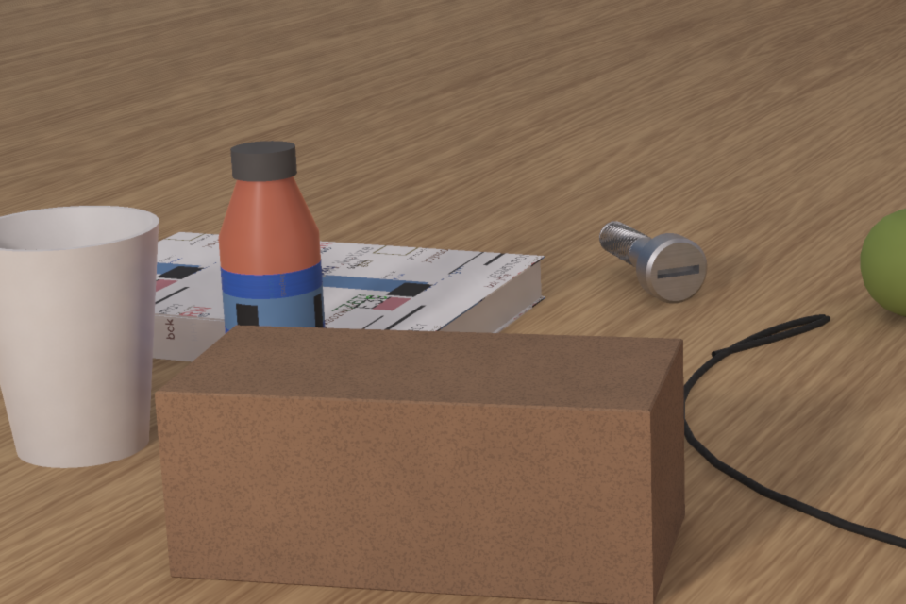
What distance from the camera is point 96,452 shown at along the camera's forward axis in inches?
36.34

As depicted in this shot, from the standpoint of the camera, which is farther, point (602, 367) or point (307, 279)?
point (307, 279)

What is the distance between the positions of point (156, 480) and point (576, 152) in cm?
72.5

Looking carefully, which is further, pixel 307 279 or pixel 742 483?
pixel 307 279

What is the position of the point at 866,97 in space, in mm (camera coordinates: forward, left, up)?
(1735, -356, 176)

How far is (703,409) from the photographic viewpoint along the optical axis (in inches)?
38.02

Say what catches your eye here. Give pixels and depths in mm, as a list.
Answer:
- cup [77,332]: 899 mm

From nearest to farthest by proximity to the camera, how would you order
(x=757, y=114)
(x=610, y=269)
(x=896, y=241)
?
(x=896, y=241) < (x=610, y=269) < (x=757, y=114)

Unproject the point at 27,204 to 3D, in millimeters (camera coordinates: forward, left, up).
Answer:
(1465, 309, 71)

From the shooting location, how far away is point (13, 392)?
0.919 m

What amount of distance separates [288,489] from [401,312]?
0.965 ft

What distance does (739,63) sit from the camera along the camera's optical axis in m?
1.935

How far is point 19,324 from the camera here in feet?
2.950

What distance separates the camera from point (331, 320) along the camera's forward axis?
3.442 feet

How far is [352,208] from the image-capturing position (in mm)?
1410

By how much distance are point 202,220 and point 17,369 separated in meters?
0.490

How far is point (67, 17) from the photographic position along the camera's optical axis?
248.1 cm

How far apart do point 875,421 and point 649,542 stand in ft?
0.767
